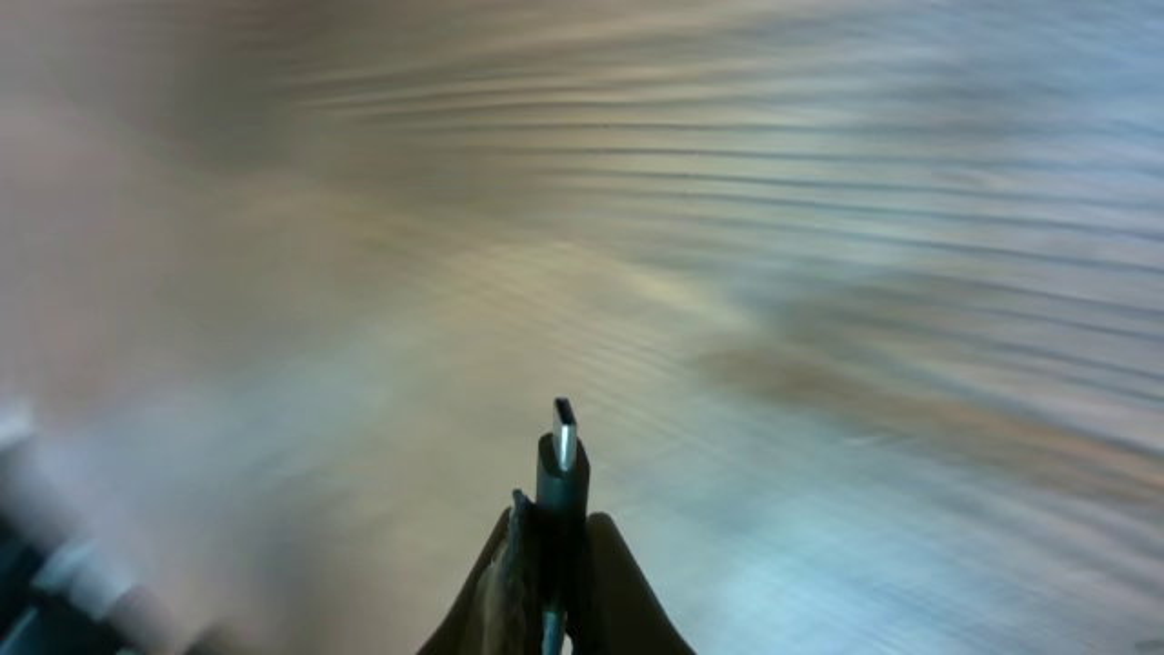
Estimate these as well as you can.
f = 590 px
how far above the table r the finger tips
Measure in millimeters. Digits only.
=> 109
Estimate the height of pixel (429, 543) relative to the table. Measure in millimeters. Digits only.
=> 0
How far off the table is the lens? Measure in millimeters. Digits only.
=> 181
